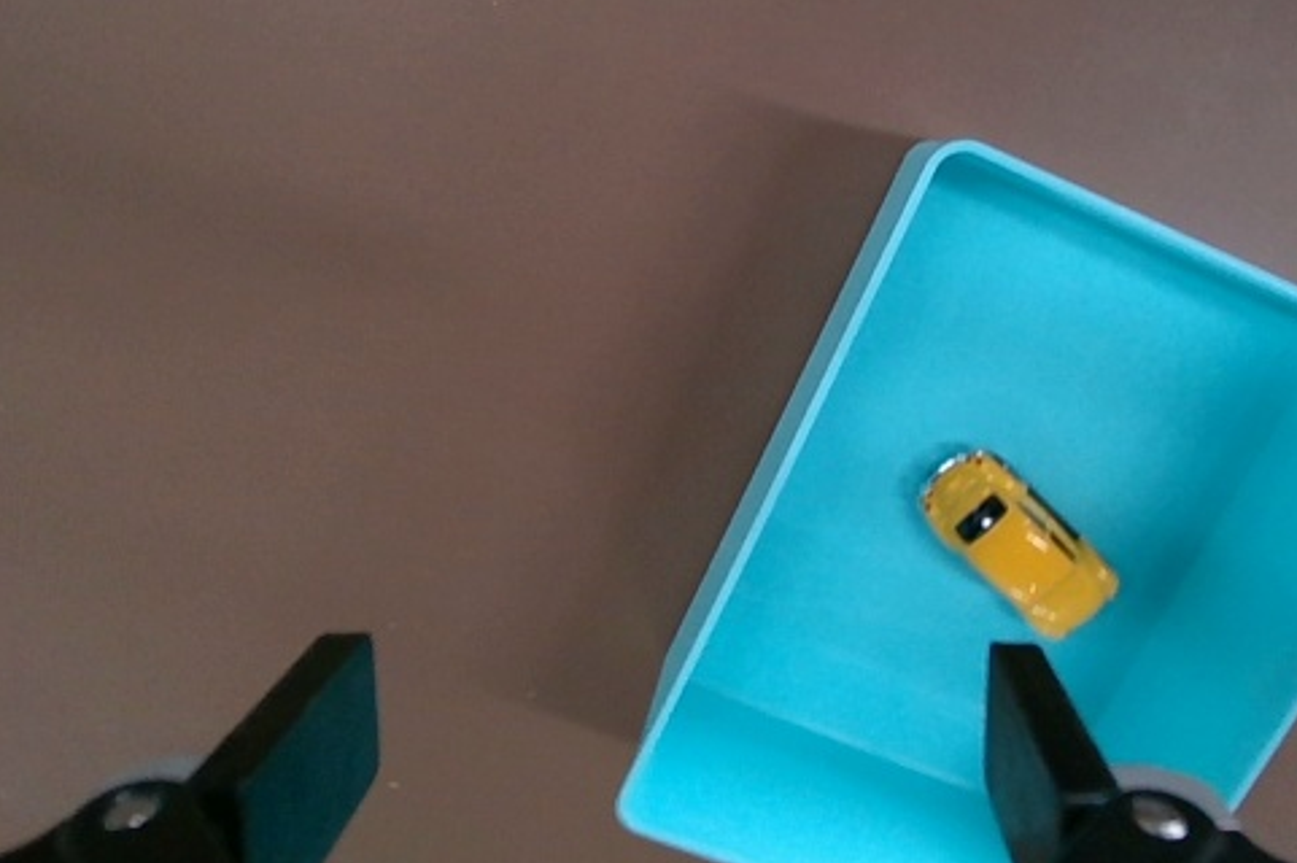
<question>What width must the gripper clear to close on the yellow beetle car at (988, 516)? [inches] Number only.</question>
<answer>1.7</answer>
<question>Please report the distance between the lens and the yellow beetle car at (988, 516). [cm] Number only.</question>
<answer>47.7</answer>
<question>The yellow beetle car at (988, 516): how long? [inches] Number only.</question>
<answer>3.9</answer>
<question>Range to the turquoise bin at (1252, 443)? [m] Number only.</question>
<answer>0.496</answer>
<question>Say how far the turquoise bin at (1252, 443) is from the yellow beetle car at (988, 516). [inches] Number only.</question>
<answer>5.3</answer>
